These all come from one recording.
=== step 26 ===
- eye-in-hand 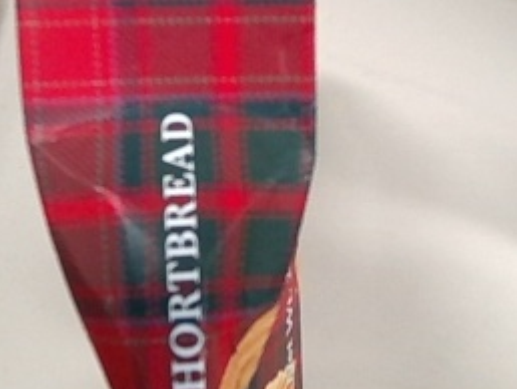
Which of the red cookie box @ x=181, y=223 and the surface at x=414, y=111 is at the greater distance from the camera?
the surface at x=414, y=111
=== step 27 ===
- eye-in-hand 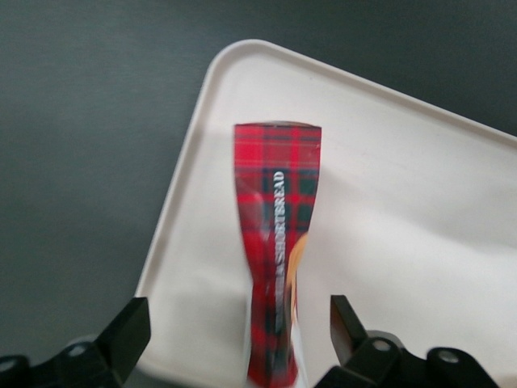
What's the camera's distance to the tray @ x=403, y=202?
about 24.5 cm
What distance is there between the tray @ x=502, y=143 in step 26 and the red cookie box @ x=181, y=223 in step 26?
about 20.2 cm
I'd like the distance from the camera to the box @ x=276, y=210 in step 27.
about 13.8 cm
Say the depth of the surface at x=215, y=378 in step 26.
about 10.2 cm
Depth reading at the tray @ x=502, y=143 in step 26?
about 27.2 cm
